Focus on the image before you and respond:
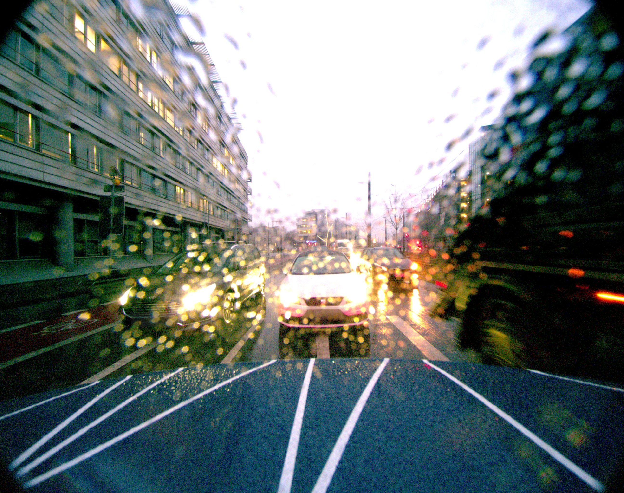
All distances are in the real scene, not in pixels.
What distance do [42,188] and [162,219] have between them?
33.8ft

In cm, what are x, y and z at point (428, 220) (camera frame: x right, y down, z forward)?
(2004, -490, 3825)

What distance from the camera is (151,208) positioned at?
1640cm

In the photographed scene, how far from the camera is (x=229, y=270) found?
16.7 feet

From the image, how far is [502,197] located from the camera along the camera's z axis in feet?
6.60

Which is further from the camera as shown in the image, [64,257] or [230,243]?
[230,243]

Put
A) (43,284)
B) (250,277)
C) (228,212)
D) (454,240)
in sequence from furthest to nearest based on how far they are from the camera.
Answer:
(228,212) > (43,284) > (250,277) > (454,240)

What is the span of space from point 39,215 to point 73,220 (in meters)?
1.39

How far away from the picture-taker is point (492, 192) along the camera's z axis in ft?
7.09

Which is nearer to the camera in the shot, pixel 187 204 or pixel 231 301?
pixel 231 301

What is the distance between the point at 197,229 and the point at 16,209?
1713 centimetres

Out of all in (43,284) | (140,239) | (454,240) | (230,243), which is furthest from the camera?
(230,243)

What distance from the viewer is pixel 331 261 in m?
5.39

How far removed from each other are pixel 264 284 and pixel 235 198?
1396 inches

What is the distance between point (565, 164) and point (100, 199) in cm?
1764

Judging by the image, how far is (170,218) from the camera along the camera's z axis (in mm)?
19736

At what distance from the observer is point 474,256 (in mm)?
2395

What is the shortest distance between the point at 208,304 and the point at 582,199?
15.6 feet

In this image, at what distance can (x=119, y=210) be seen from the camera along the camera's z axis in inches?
425

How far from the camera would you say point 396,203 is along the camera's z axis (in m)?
16.4

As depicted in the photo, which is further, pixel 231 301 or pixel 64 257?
pixel 64 257

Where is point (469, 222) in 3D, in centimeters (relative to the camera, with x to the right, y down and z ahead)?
(170, -29, 238)

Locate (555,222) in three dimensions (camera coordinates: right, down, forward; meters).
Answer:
(2.10, -0.23, 1.90)
